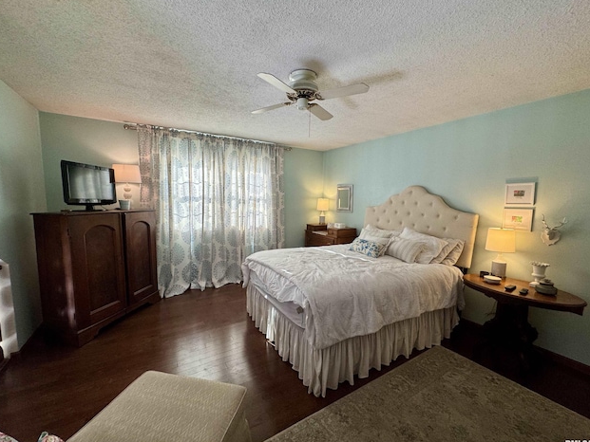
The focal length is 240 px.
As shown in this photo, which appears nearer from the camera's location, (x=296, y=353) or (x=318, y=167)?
(x=296, y=353)

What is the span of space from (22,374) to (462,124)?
190 inches

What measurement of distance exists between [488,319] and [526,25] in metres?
2.68

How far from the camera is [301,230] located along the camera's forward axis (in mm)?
4865

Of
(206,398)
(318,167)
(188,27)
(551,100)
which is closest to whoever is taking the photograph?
(206,398)

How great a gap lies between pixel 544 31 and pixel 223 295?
3.94m

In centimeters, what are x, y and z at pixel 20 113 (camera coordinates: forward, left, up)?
(233, 271, 106)

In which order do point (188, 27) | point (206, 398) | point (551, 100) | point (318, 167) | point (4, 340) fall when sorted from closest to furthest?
point (206, 398) → point (188, 27) → point (4, 340) → point (551, 100) → point (318, 167)

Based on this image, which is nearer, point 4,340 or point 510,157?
point 4,340

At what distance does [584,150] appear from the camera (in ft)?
6.85

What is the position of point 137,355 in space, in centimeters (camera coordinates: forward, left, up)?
(213, 143, -121)

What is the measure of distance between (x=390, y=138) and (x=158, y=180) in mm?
3462

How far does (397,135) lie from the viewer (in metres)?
3.58

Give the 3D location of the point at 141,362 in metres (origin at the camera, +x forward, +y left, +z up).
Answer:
(2.03, 1.33, -1.22)

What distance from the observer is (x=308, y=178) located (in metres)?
4.83

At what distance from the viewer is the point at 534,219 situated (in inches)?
92.8

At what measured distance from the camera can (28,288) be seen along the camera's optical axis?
2.37 m

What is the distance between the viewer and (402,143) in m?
3.51

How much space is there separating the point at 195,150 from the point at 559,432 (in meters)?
4.48

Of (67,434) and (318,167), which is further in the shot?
(318,167)

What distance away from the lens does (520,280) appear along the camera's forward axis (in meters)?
2.44

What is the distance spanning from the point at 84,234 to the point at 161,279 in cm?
139

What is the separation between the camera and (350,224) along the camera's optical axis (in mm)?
4465
